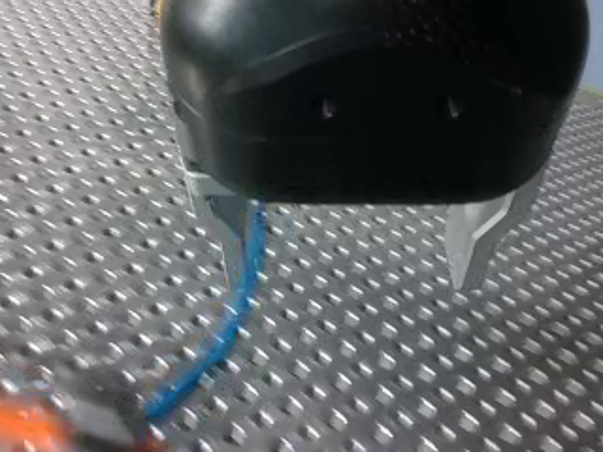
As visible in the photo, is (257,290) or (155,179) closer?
(257,290)

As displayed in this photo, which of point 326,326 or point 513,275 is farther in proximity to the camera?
point 513,275

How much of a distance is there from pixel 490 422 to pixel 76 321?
196 millimetres

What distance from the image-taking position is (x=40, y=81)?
0.400 metres

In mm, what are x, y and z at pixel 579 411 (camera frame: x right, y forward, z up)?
(138, 282, -93)

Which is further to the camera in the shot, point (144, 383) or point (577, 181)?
point (577, 181)

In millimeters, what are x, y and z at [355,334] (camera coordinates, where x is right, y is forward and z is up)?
(27, 287, -55)

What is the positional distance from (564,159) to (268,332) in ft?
1.124

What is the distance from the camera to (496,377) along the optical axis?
0.286 m

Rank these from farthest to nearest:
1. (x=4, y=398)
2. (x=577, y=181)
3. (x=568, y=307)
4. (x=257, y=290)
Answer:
(x=577, y=181) > (x=568, y=307) > (x=257, y=290) > (x=4, y=398)

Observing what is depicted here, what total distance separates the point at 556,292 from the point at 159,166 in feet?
0.844

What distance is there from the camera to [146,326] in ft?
0.865

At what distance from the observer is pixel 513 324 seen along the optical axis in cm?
32.0

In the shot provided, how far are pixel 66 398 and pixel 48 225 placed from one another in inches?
4.19

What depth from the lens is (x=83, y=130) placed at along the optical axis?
1.208ft

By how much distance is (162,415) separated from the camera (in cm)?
23.2

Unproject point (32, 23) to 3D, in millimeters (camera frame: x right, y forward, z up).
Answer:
(-210, 457, 158)

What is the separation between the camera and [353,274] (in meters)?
0.320

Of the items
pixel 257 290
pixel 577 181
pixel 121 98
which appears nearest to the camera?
pixel 257 290

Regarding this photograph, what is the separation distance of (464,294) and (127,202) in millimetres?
200

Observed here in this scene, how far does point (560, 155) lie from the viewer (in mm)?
495

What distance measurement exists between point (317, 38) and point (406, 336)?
0.241 meters

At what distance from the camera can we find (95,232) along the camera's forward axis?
0.994 feet
